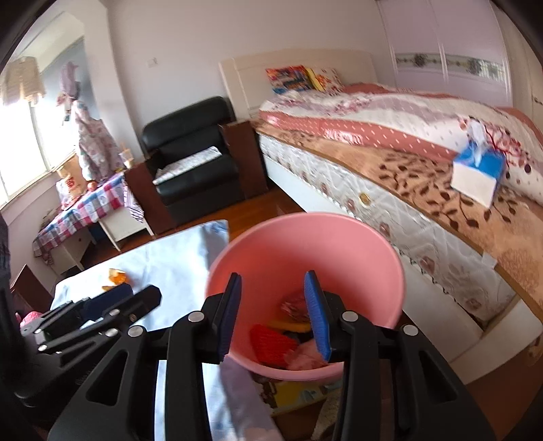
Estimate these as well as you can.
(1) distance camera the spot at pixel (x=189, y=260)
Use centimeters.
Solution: Around 33.1 centimeters.
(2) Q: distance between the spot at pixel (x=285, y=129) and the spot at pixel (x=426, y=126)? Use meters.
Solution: It comes to 0.728 meters.
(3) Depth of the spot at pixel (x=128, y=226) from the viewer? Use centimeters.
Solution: About 135.1 centimeters from the camera.
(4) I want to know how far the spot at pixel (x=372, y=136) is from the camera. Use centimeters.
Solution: Depth: 49.5 centimeters.
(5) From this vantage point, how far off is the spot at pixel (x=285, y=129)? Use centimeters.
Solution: 97.3 centimeters from the camera.
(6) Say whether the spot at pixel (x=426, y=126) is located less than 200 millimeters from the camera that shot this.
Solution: no
